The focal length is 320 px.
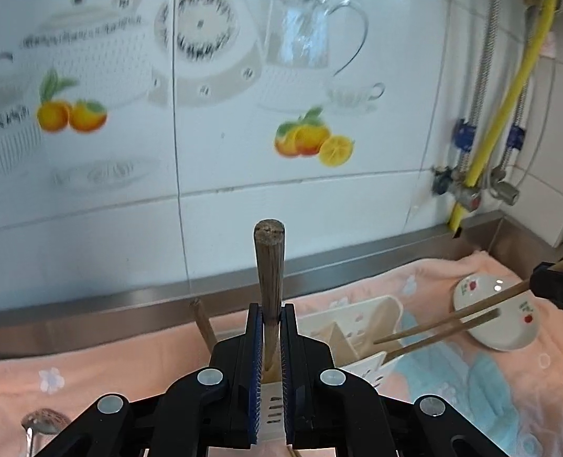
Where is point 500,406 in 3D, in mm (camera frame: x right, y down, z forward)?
(318, 254, 331)

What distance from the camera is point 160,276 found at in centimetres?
34.6

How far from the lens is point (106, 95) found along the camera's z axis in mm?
226

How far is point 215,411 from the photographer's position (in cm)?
6.9

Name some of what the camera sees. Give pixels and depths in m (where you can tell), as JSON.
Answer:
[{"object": "white utensil holder", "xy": [352, 338]}, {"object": "pink towel", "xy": [122, 375], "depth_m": 0.323}]

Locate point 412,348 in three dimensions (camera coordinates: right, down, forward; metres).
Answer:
(0.129, 0.117, 0.283)

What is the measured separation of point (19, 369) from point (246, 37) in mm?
459

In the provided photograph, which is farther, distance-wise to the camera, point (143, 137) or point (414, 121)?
point (414, 121)

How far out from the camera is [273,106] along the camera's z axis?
297 mm

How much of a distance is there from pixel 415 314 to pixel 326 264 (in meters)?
0.207

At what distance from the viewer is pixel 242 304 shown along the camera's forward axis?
0.384 metres

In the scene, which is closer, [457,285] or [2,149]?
[2,149]

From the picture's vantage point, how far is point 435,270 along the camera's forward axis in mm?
510

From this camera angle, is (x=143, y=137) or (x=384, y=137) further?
(x=384, y=137)

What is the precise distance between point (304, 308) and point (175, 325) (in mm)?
167

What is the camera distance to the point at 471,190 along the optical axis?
403 mm

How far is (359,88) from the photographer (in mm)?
323

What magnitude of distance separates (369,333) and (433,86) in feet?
1.052
